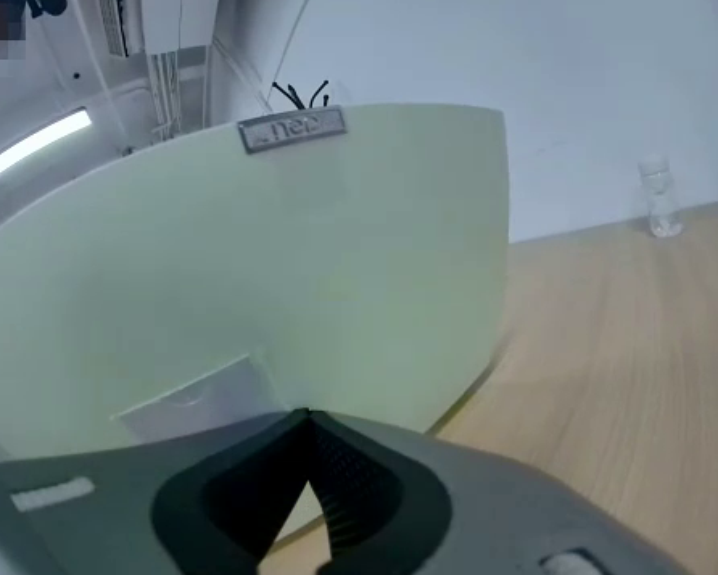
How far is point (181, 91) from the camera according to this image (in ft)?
5.347

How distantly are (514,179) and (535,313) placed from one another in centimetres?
50.1

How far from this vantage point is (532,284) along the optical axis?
43.3cm

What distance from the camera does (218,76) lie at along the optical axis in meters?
1.629

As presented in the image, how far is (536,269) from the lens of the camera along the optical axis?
480mm

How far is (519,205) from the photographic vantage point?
67.3 cm

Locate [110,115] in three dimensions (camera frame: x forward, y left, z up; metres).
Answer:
(1.281, 2.257, 1.718)

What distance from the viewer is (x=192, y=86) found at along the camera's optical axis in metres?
1.664

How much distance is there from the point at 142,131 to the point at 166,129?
270mm

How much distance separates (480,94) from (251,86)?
5.313 feet

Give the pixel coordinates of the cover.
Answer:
(227, 258)

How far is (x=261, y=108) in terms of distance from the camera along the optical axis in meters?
1.423

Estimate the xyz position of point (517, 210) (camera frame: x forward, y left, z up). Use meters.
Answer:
(0.684, -0.483, 0.229)

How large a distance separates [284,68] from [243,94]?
661mm

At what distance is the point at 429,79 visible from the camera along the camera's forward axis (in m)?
0.663
